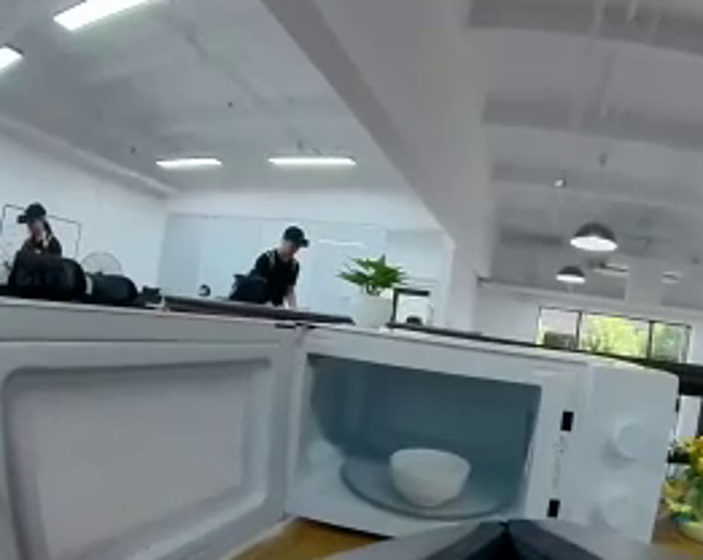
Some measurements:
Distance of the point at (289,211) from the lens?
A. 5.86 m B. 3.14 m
A
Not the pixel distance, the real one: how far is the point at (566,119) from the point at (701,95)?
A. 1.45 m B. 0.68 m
A
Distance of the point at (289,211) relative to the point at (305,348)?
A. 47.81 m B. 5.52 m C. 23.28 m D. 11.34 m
B
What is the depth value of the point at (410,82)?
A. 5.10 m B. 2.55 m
B
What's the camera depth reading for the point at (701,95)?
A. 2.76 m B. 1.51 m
A
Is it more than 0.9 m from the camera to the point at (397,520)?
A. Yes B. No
B
